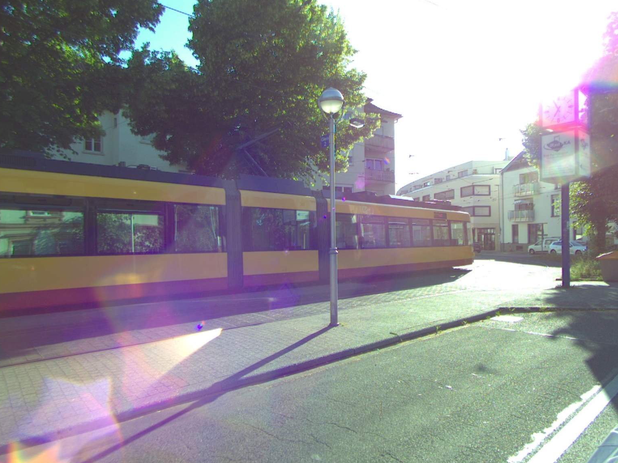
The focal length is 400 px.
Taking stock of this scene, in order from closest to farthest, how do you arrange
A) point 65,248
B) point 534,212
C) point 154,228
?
point 65,248 → point 154,228 → point 534,212

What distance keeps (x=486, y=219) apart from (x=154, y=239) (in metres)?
56.5

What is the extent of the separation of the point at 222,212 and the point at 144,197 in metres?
2.10

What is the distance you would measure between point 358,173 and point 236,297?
26231 millimetres

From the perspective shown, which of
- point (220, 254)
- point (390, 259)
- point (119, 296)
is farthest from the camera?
point (390, 259)

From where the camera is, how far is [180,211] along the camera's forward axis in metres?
12.7

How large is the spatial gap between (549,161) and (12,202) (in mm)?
14293

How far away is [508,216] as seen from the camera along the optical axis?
2097 inches

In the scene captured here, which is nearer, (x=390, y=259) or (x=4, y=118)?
(x=4, y=118)

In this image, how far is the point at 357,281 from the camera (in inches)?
582

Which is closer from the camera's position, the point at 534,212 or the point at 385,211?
the point at 385,211

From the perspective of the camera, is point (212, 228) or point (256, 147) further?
point (256, 147)

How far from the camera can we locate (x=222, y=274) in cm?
1086

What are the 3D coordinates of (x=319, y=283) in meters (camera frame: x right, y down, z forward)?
(0.40, 1.78, 14.47)

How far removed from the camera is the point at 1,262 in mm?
7676

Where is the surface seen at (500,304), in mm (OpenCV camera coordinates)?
(4005, 1472, 8503)

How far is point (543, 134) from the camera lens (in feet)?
38.5

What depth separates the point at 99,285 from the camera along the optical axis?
29.0 ft

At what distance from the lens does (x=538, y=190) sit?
48.1 metres

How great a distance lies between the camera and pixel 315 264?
13165mm

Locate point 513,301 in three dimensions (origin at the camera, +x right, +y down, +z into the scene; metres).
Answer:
(4.44, 1.47, 8.85)

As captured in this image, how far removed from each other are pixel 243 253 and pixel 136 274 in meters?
2.95

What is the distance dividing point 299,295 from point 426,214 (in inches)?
377
